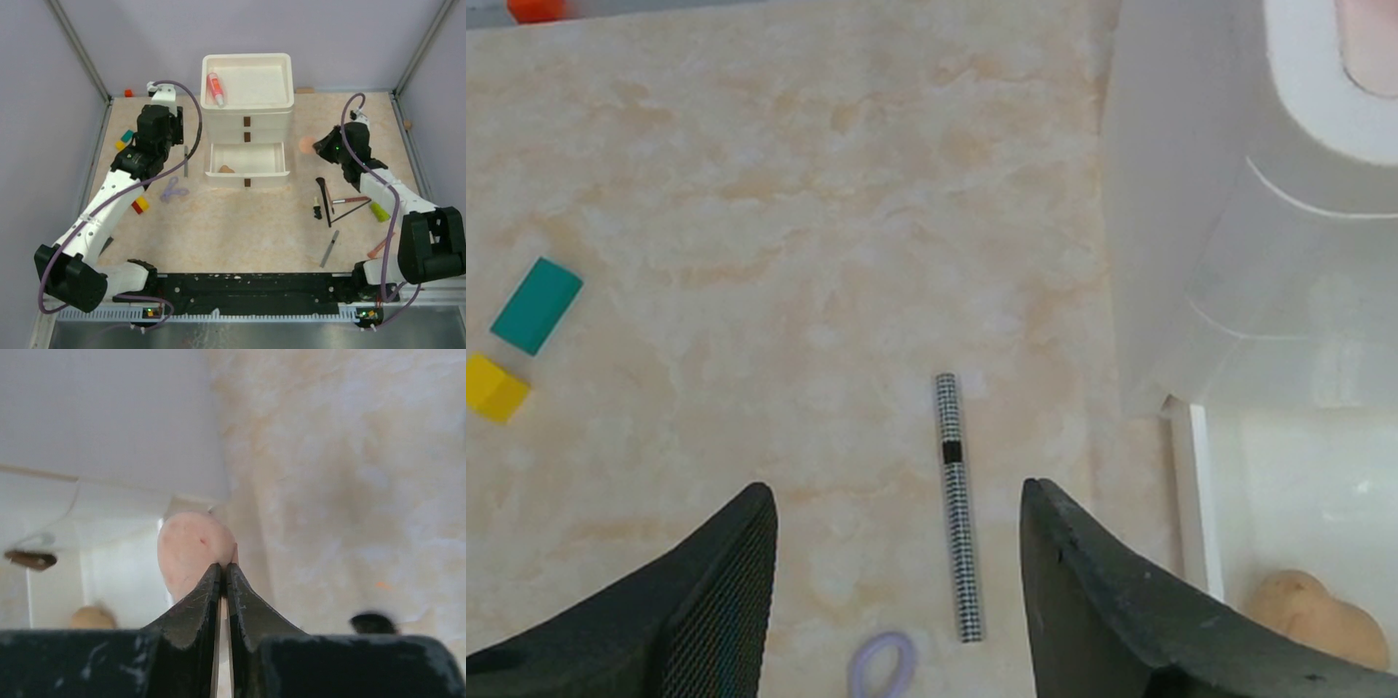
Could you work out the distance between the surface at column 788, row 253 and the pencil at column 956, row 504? 6.5 inches
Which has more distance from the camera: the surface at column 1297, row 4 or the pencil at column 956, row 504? The pencil at column 956, row 504
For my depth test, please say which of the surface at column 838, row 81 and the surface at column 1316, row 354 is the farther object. The surface at column 838, row 81
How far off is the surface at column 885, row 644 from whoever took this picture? 15.3 inches
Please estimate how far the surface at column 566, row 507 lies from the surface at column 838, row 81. 11.1 inches
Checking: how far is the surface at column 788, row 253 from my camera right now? 18.3 inches
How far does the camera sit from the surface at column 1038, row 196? 18.3 inches
